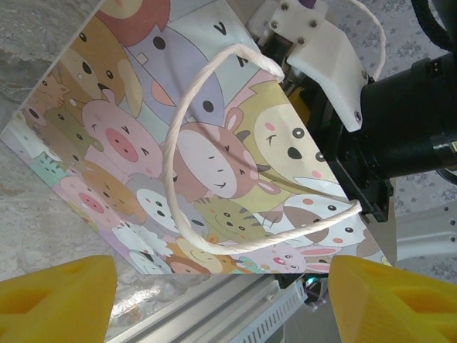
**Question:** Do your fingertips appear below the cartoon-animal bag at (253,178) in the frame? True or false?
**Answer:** True.

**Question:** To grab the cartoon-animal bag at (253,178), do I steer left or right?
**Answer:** That's right.

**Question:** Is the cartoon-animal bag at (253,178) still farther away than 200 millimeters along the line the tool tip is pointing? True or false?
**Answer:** False.

